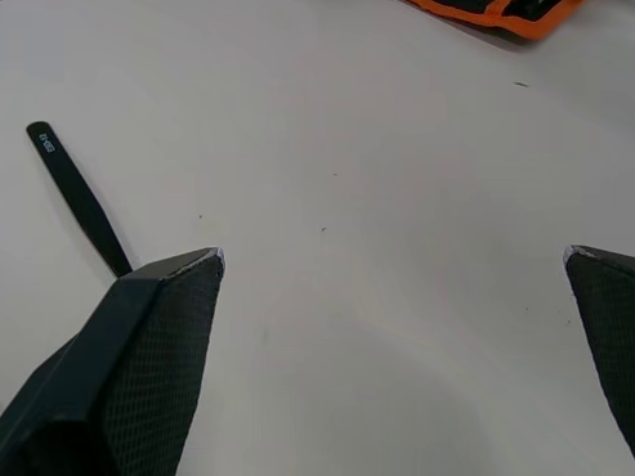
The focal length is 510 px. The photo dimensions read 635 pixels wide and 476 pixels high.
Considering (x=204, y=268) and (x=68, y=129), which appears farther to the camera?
(x=68, y=129)

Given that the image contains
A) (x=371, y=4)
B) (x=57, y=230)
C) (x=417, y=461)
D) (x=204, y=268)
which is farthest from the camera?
(x=371, y=4)

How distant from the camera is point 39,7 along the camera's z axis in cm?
26.9

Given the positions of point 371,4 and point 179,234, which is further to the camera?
point 371,4

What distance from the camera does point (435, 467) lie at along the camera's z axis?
134 millimetres

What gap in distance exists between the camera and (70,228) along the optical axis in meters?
0.18

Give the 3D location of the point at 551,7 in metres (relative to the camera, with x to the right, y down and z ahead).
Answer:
(0.137, -0.135, 0.282)

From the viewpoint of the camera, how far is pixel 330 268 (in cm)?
17.3

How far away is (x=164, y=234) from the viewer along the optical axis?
0.18 meters

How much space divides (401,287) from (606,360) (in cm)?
8.6

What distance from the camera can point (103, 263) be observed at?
0.17 metres

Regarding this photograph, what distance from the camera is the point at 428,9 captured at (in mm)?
284

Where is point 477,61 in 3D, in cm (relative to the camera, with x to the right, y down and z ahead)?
(8.3, -9.2, 25.5)

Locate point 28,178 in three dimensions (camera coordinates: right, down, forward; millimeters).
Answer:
(-106, -22, 193)

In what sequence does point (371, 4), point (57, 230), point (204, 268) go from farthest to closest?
1. point (371, 4)
2. point (57, 230)
3. point (204, 268)

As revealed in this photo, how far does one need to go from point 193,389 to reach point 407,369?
3.08 inches

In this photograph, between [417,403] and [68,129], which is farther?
[68,129]

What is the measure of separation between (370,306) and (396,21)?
183 mm

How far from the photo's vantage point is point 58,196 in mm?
189

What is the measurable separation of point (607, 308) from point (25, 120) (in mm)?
220

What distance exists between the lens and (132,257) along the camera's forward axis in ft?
0.57

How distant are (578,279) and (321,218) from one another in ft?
0.35

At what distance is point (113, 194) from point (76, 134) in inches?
1.53
